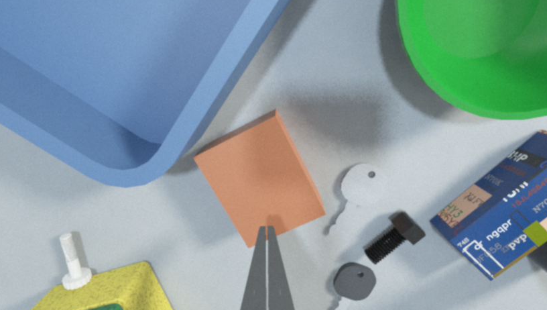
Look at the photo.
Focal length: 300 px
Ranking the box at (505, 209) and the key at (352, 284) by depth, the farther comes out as the key.
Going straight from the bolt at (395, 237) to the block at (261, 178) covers 8.0 centimeters.
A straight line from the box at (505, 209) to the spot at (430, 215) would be 3.5 centimeters long.
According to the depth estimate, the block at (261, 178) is 14.1 centimeters from the camera.
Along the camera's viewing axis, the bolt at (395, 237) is 16.1 centimeters out.
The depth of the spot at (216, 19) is 13.9 centimeters.
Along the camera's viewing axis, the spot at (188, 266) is 18.3 centimeters out.
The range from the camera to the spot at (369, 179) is 16.0 centimeters.
